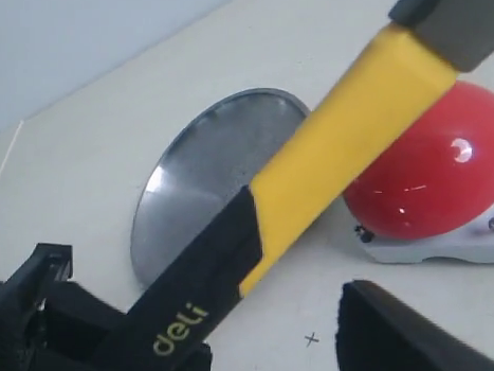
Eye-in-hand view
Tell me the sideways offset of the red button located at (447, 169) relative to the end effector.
right by 12.9 cm
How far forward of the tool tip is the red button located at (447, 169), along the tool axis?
13.2 cm
